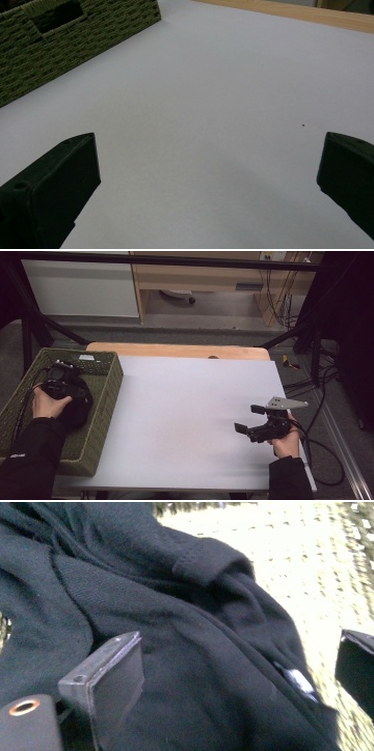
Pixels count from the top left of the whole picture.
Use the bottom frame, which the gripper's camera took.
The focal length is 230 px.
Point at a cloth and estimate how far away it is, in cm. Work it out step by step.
Pixel: (166, 660)
Edge pixels: (13, 628), (295, 628)
Size in pixels = 295 - 13 = 282 px
True size: about 16.8 cm
Distance = focal length * true size / size in pixels = 230 * 16.8 / 282 = 13.7 cm
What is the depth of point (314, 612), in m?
0.163
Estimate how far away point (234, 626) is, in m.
0.145
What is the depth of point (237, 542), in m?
0.171
